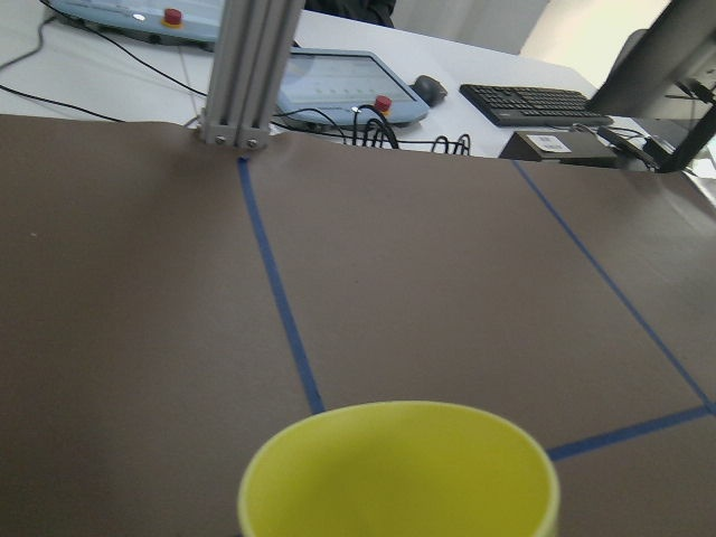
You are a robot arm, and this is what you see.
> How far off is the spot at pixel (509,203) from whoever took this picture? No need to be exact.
The distance from the camera to the spot at pixel (509,203) is 25 in.
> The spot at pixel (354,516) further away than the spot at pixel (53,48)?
no
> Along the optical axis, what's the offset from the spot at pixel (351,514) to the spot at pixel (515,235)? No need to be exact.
Seen from the camera, the spot at pixel (515,235) lies further off than the spot at pixel (351,514) by about 18 in.
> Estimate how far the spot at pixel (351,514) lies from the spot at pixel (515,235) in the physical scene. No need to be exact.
The segment joining the spot at pixel (515,235) and the spot at pixel (351,514) has a length of 19 in.
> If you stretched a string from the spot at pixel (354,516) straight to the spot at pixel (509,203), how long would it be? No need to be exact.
The distance separating the spot at pixel (354,516) and the spot at pixel (509,203) is roughly 22 in.
